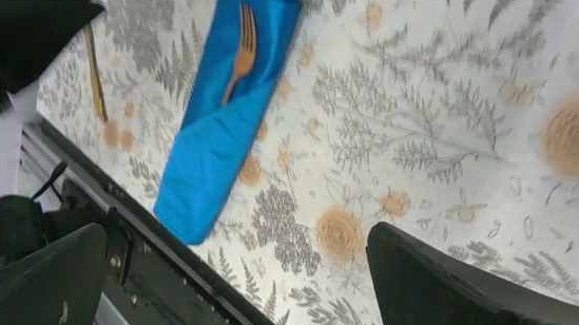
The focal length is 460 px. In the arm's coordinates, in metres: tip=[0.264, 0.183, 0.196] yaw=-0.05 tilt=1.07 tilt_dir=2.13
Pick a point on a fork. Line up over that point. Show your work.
Fork: pixel (246, 56)
Spot straight below the gripper: (469, 187)
Gap right in the picture ≈ -0.179 m
Gap up in the picture ≈ 0.103 m
Picture right, in the arm's axes = (cos(yaw), sin(yaw)) = (cos(-0.05), sin(-0.05)) = (0.999, -0.050)
Picture up, in the arm's axes = (-sin(yaw), cos(yaw)) = (0.050, 0.999)
Move = gap right × picture right + gap up × picture up = -0.179 × (0.999, -0.050) + 0.103 × (0.050, 0.999) = (-0.174, 0.112) m
Goal = tip + move = (0.264, 0.183) + (-0.174, 0.112) = (0.090, 0.295) m
Length of the move = √((-0.174)² + 0.112²) = 0.207 m
Lined up already (within 0.02 m)? 0.207 ≥ 0.02, so no
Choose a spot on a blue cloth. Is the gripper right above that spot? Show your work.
Blue cloth: pixel (217, 130)
Spot straight below the gripper: (469, 187)
Gap right in the picture ≈ -0.206 m
Gap up in the picture ≈ 0.040 m
Picture right, in the arm's axes = (cos(yaw), sin(yaw)) = (cos(-0.05), sin(-0.05)) = (0.999, -0.050)
Picture up, in the arm's axes = (-sin(yaw), cos(yaw)) = (0.050, 0.999)
Move = gap right × picture right + gap up × picture up = -0.206 × (0.999, -0.050) + 0.040 × (0.050, 0.999) = (-0.204, 0.050) m
Goal = tip + move = (0.264, 0.183) + (-0.204, 0.050) = (0.060, 0.233) m
Length of the move = √((-0.204)² + 0.050²) = 0.210 m
Lined up (within 0.02 m)? 0.210 ≥ 0.02, so no
